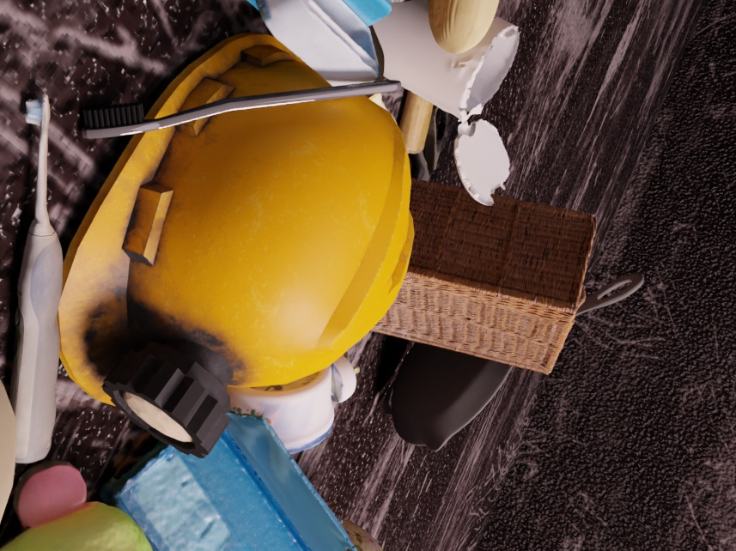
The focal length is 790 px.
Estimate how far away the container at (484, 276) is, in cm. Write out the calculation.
Opposite edges: (412, 254), (584, 296)
Physical size ~ 16.4 cm
Size in pixels = sqrt((584 - 412)**2 + (296 - 254)**2) = 177 px
Distance = focal length * physical size / size in pixels = 790 * 16.4 / 177 = 73.2 cm
